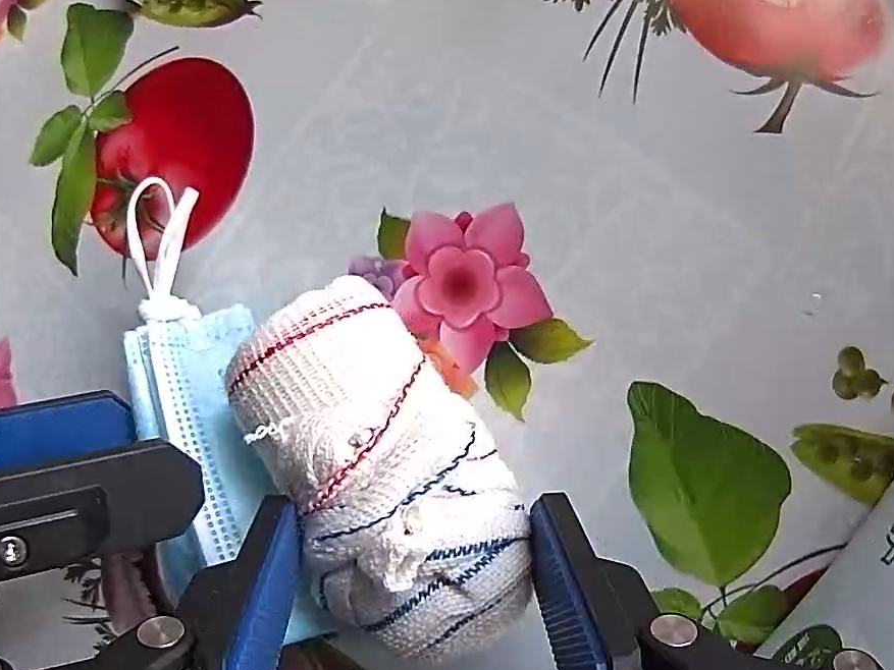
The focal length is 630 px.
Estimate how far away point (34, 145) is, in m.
0.201
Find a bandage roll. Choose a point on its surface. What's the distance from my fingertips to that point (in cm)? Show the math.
Where the fingertips would meet: pixel (415, 521), depth ≈ 12.9 cm
Bandage roll: pixel (381, 472), depth ≈ 11.0 cm
Ahead = object depth − fingertip depth = 11.0 − 12.9 = -1.9 cm
Right of the fingertips ≈ -0.6 cm
Down from the fingertips ≈ -1.4 cm
Distance = √(ahead² + right² + down²) = √((-1.9)² + (-0.6)² + (-1.4)²) = 2.4 cm
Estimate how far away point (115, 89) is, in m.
0.190
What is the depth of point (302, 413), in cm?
11.4
